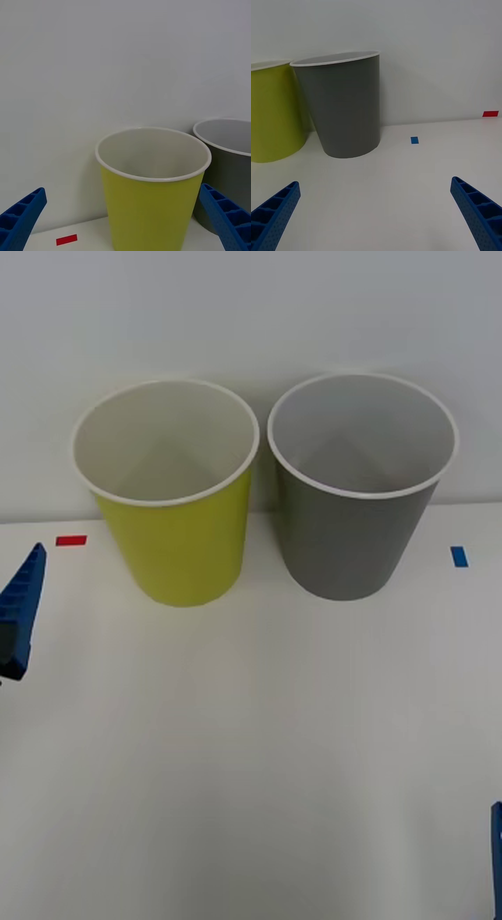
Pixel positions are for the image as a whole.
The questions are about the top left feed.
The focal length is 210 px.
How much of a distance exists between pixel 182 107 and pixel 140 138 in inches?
4.86

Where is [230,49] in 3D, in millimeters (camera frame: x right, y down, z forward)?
(248, -178, 488)

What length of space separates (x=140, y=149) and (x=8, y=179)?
0.941 feet

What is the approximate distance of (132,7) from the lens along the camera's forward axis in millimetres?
391

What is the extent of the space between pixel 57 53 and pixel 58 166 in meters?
0.228

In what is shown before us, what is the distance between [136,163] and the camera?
1.584ft

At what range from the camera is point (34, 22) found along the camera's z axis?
344 mm

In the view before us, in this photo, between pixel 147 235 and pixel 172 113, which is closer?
pixel 147 235

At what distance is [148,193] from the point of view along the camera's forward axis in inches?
11.67

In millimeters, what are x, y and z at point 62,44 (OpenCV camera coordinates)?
(-110, -140, 361)

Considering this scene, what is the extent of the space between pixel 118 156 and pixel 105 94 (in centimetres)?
13.7

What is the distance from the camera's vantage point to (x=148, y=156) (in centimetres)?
48.2

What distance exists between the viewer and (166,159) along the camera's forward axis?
470 millimetres

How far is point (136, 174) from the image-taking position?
488mm

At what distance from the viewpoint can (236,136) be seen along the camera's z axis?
53.7 centimetres

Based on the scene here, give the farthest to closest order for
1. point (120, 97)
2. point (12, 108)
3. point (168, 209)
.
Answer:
point (120, 97) > point (12, 108) > point (168, 209)

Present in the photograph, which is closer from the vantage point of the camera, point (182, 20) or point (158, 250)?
point (158, 250)
